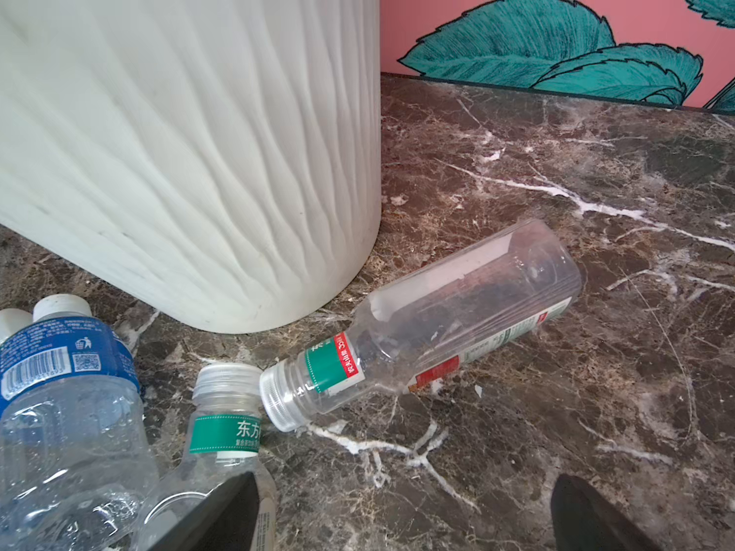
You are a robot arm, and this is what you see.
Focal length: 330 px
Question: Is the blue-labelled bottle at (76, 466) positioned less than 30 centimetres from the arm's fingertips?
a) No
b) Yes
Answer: b

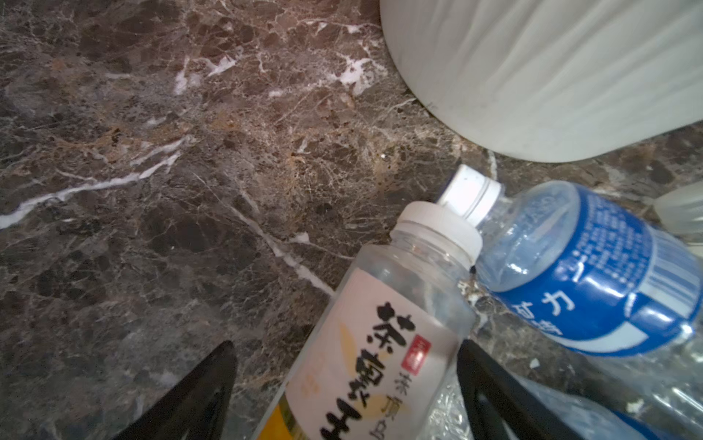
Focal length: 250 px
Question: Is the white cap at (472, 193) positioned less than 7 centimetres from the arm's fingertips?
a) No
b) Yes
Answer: a

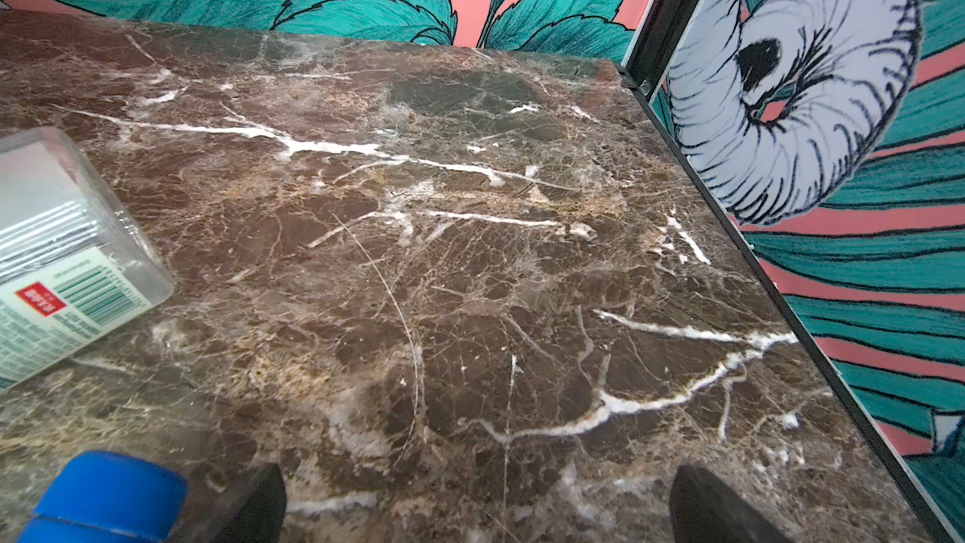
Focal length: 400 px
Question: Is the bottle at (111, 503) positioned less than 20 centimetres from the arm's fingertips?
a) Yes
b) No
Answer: a

